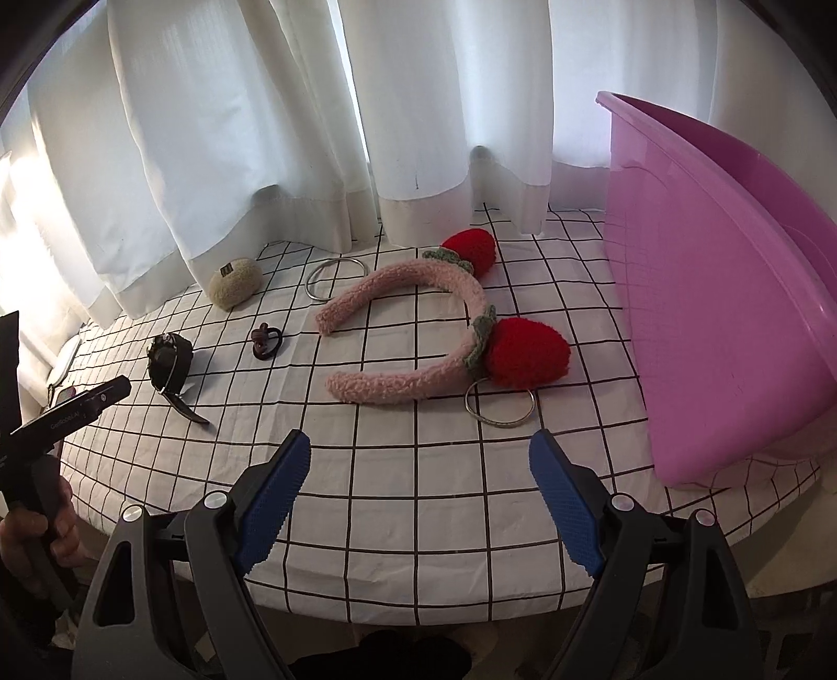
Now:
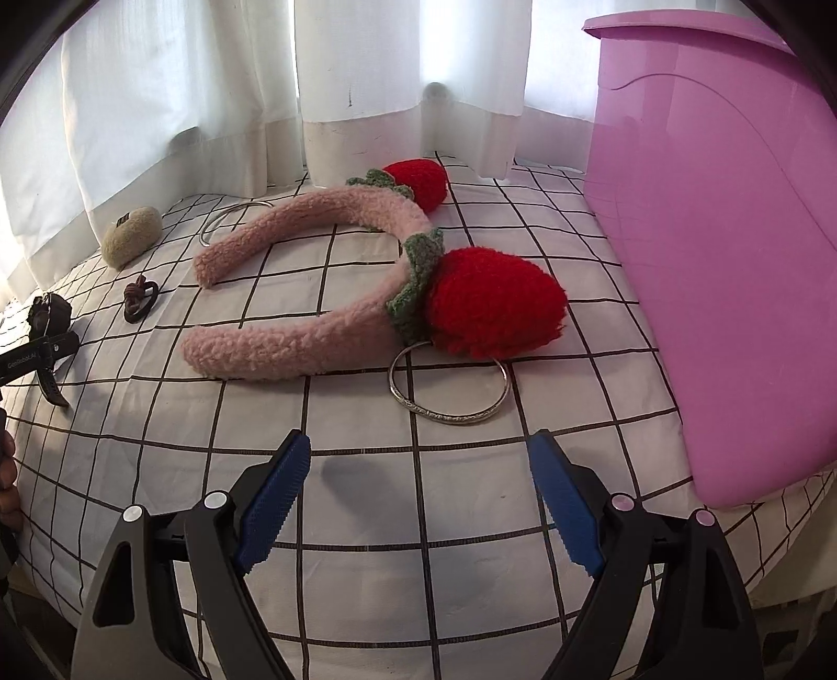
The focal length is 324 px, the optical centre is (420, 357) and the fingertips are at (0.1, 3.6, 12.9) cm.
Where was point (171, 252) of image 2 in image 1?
[280, 300]
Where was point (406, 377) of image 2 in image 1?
[474, 400]
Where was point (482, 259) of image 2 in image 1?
[517, 330]
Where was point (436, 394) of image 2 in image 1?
[492, 409]
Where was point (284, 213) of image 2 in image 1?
[379, 280]
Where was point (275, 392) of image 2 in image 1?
[393, 410]
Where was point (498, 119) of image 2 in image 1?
[531, 188]
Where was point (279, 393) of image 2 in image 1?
[396, 411]
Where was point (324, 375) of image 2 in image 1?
[425, 399]
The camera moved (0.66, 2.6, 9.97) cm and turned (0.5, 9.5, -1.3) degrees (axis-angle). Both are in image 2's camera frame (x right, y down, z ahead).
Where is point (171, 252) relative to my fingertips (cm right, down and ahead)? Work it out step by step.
Same point in image 1: (280, 300)
Lens distortion: too large to triangulate
Estimated depth ≈ 20.8 cm
Right of the camera ≈ -21.6 cm
Down from the camera ≈ -9.1 cm
Offset = (right, down, depth) − fingertips = (-21.6, -9.1, 20.8) − (0.1, 3.6, 12.9) = (-21.7, -12.7, 7.9) cm
Would closing now pinch that exact spot? no
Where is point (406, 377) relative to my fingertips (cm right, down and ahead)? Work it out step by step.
Same point in image 1: (474, 400)
Lens distortion: small
Without the rotation = (474, 400) rotated by (-0.5, -9.5, 1.3) degrees = (419, 403)
Shift in y = 403 − 377 = 26 px
Pixels from centre = 403 − 357 = 46 px
Depth = (focal length × move down − pixels from centre × move ahead) ÷ shift = (324 × 2.6 − 46 × 9.97) ÷ 26 = (842.4 − 458.62) ÷ 26 = 383.78 ÷ 26 = 14.8 cm
Right of the camera = (x − centre x) × depth ÷ focal length = (406 − 420) × 14.8 ÷ 324 = -0.6 cm
Down from the camera = (y − centre y) × depth ÷ focal length = (377 − 357) × 14.8 ÷ 324 = 0.9 cm
Offset = (right, down, depth) − fingertips = (-0.6, 0.9, 14.8) − (0.1, 3.6, 12.9) = (-0.7, -2.7, 1.9) cm
Would closing now pinch that exact spot? no
